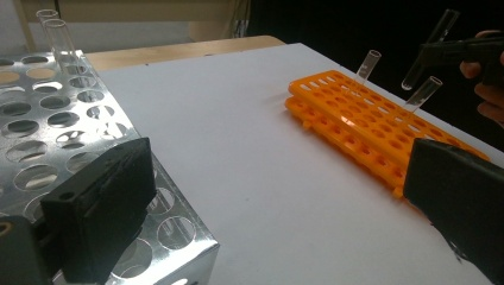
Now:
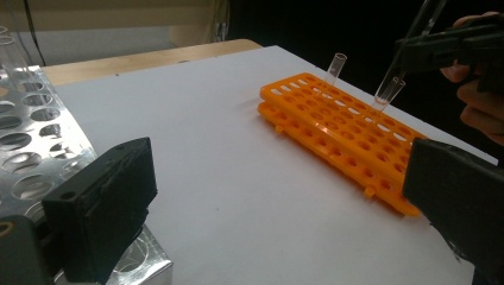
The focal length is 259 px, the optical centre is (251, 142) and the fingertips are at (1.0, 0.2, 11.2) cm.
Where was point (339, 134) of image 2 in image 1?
[369, 132]
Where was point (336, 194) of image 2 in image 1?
[364, 192]
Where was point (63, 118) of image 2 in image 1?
[107, 100]
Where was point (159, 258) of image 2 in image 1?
[207, 238]
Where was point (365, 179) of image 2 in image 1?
[394, 179]
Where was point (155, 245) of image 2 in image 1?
[201, 226]
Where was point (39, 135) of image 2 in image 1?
[87, 116]
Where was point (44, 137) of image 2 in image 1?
[91, 117]
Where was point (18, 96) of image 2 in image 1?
[65, 78]
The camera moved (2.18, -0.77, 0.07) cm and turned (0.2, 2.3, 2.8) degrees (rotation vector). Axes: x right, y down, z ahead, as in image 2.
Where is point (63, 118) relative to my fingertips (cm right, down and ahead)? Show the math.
Same point in image 1: (107, 100)
Lens distortion: small
Without the rotation = (107, 100) rotated by (-0.2, -2.3, -2.8) degrees = (91, 107)
Shift in x = 91 - 63 = 28 px
Pixels from centre = 91 - 251 = -160 px
Depth = (focal length * move right - pixels from centre * move ahead) / shift = (259 * 2.18 - (-160) * 0.07) / 28 = (564.62 - (-11.2)) / 28 = 575.82 / 28 = 20.6 cm
Right of the camera ≈ -15.1 cm
Down from the camera ≈ -2.0 cm
Offset = (right, down, depth) - fingertips = (-15.1, -2.0, 20.6) - (1.0, 0.2, 11.2) = (-16.1, -2.2, 9.4) cm
Between the fingers? no
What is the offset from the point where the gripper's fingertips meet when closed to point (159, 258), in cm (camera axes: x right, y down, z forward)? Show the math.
Same point in image 1: (207, 238)
Lens distortion: small
Without the rotation = (207, 238) rotated by (-0.2, -2.3, -2.8) degrees = (201, 242)
Shift in x = 201 - 159 = 42 px
Pixels from centre = 201 - 251 = -50 px
Depth = (focal length * move right - pixels from centre * move ahead) / shift = (259 * 2.18 - (-50) * 0.07) / 42 = (564.62 - (-3.5)) / 42 = 568.12 / 42 = 13.5 cm
Right of the camera = (x - centre x) * depth / focal length = (159 - 251) * 13.5 / 259 = -4.8 cm
Down from the camera = (y - centre y) * depth / focal length = (258 - 142) * 13.5 / 259 = 6.0 cm
Offset = (right, down, depth) - fingertips = (-4.8, 6.0, 13.5) - (1.0, 0.2, 11.2) = (-5.8, 5.8, 2.3) cm
Between the fingers? no
